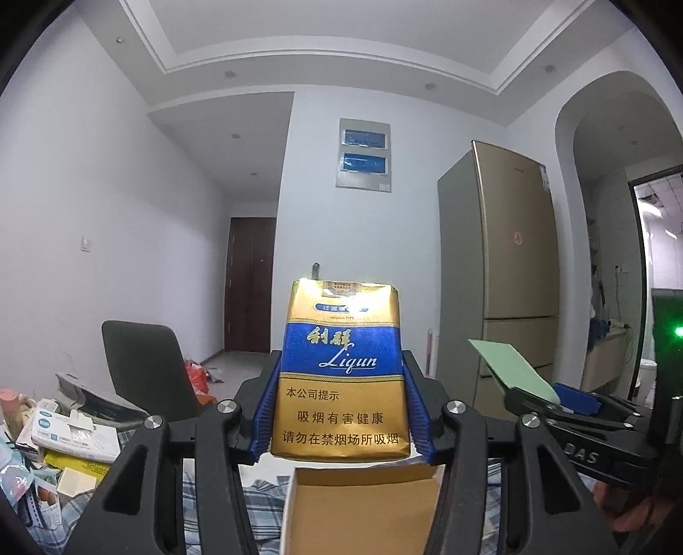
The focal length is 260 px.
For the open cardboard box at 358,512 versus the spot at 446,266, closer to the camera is the open cardboard box at 358,512.
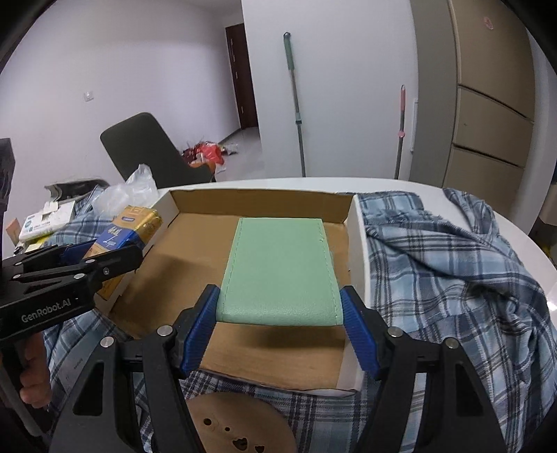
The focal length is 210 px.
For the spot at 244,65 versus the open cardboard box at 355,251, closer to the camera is the open cardboard box at 355,251.
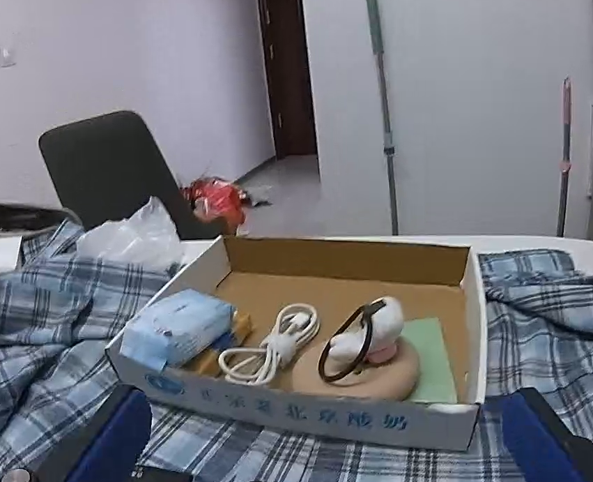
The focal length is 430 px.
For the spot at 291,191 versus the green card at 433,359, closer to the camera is the green card at 433,359.
